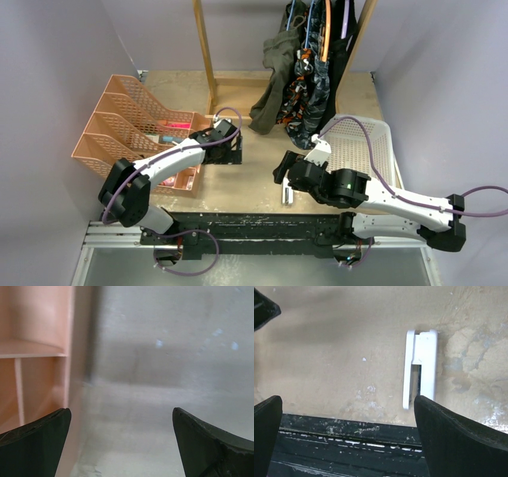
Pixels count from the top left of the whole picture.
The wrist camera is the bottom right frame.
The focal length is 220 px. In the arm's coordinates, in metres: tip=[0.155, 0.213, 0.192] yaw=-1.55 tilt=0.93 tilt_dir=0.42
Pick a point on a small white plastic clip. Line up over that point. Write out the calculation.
Small white plastic clip: pixel (420, 366)
Spot straight below the gripper: (404, 382)
Gap right in the picture ≈ 0.019 m
Gap up in the picture ≈ 0.021 m
Picture right, in the arm's axes = (cos(yaw), sin(yaw)) = (cos(-1.55), sin(-1.55)) = (0.021, -1.000)
Picture up, in the arm's axes = (-sin(yaw), cos(yaw)) = (1.000, 0.021)
Move = gap right × picture right + gap up × picture up = 0.019 × (0.021, -1.000) + 0.021 × (1.000, 0.021) = (0.021, -0.019) m
Goal = tip + move = (0.155, 0.213) + (0.021, -0.019) = (0.176, 0.194) m
Distance to move = √(0.021² + (-0.019)²) = 0.028 m
Lined up before moving (within 0.02 m)? 0.028 ≥ 0.02, so no
